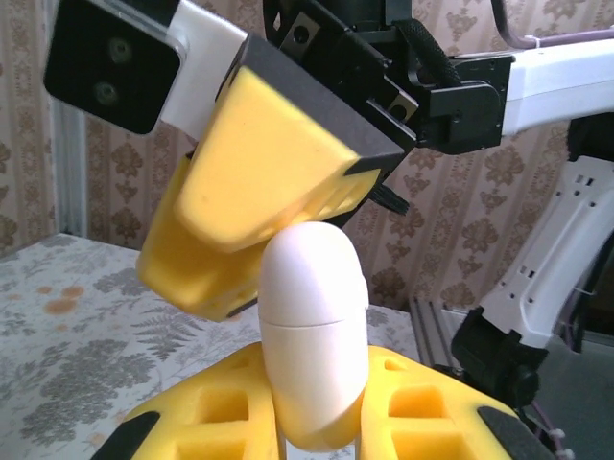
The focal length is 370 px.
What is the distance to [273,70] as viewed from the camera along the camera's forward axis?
91 millimetres

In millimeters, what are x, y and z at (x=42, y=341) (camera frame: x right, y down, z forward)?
(-336, 139, 464)

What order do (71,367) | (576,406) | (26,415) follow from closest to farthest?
(26,415) → (71,367) → (576,406)

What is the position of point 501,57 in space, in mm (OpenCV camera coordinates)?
(118, -107, 228)

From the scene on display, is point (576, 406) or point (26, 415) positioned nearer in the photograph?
point (26, 415)

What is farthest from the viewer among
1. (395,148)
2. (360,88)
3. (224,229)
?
(360,88)

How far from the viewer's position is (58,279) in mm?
593

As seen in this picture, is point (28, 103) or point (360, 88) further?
point (28, 103)

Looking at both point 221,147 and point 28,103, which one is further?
point 28,103

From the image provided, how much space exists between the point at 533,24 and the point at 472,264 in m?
0.42

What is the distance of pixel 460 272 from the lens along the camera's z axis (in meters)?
0.73

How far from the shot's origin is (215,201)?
0.244ft

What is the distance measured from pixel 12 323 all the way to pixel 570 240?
667 mm

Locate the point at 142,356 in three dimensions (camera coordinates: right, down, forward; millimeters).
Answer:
(-214, 160, 473)

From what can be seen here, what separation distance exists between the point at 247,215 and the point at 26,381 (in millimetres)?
475

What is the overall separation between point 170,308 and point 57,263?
23.5cm

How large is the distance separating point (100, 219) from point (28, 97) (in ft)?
0.87

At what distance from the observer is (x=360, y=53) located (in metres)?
0.13

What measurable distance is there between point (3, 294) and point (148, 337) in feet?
0.76

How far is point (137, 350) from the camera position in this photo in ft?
1.58

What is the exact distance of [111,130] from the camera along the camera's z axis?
28.91 inches

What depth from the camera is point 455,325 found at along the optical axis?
684mm

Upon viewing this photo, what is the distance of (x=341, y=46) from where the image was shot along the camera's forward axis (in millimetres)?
130
